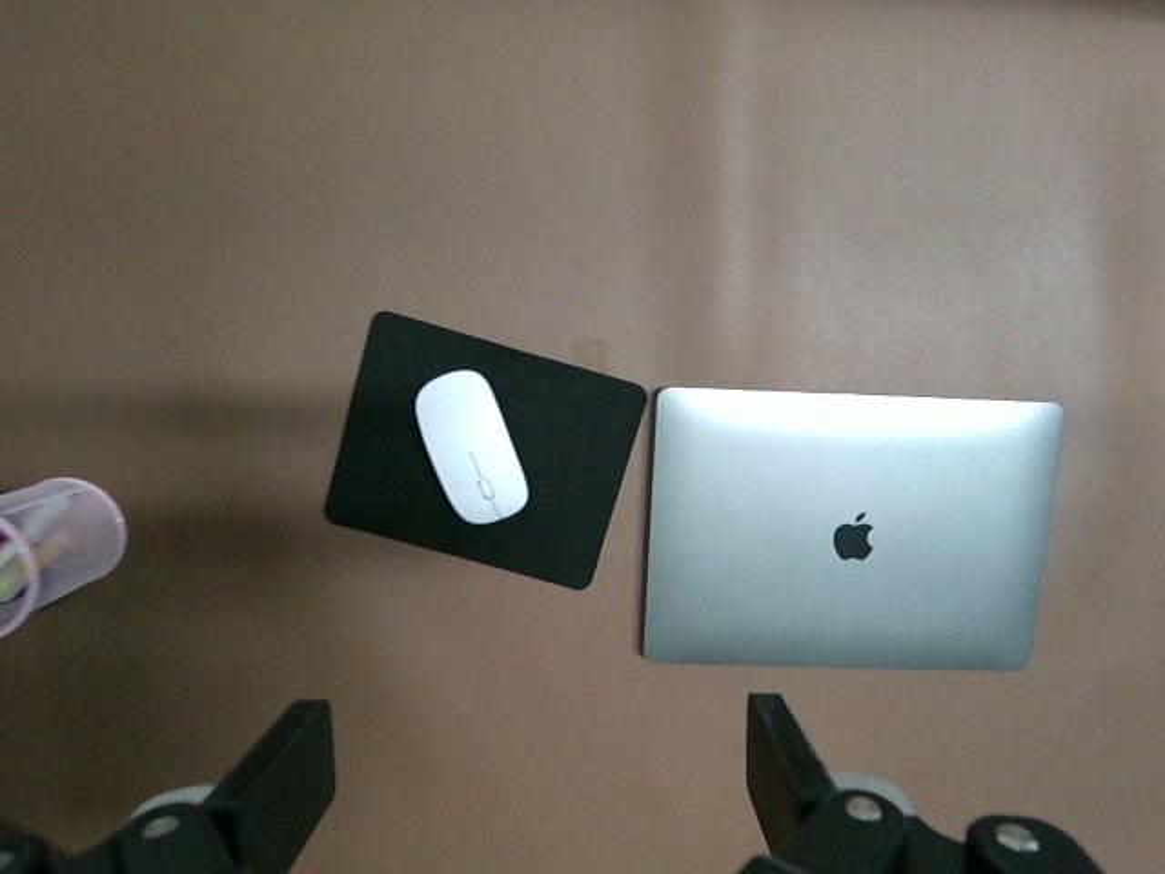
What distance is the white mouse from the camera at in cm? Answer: 50.0cm
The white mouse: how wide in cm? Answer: 5.7cm
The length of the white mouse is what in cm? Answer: 11.1cm
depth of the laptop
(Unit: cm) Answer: 52.8cm
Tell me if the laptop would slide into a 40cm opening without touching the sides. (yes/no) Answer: yes
